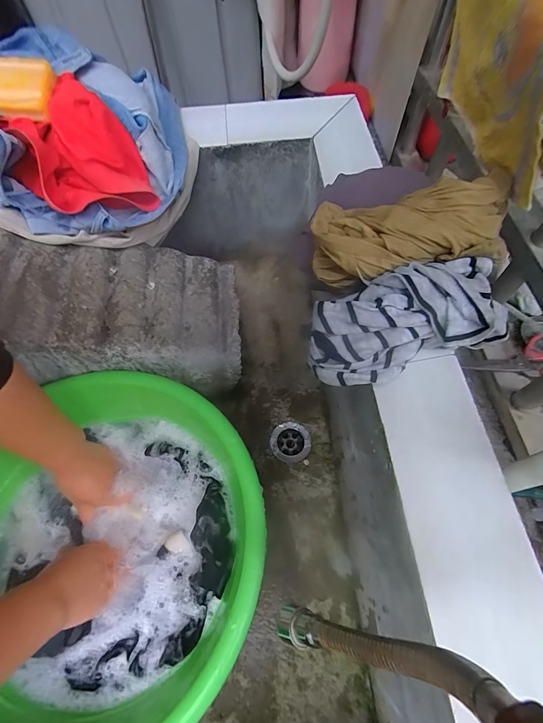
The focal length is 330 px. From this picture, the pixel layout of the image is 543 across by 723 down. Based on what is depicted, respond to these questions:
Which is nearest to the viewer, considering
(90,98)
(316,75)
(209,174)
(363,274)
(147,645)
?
(363,274)

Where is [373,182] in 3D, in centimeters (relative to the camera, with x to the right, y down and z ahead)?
(11.9, -20.8, 38.8)

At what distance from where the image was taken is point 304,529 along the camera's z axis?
461 millimetres

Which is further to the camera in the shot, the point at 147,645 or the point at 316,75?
the point at 316,75

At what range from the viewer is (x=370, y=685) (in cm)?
36.7

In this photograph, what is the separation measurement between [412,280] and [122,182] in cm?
38.2

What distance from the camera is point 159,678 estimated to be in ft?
1.101

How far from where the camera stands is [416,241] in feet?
0.905

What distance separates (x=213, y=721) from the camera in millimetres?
363

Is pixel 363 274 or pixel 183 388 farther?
pixel 183 388

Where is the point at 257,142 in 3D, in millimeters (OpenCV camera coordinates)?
(-21, -330, 503)

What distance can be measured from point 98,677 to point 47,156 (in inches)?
23.15

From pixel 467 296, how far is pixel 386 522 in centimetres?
20.0

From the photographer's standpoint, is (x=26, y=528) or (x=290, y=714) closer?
(x=290, y=714)

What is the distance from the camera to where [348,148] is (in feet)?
1.600

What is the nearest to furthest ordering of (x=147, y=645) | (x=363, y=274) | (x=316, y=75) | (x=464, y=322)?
(x=464, y=322) < (x=363, y=274) < (x=147, y=645) < (x=316, y=75)

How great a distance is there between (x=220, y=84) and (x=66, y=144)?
0.665 metres

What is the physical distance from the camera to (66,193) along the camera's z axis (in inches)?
16.64

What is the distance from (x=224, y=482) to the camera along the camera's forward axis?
41.8cm

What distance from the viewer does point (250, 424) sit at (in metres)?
0.535

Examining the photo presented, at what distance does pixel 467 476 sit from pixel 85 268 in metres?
0.477

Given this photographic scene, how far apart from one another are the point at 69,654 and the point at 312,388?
1.442 ft

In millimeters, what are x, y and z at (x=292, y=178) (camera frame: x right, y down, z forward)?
(34, -301, 548)
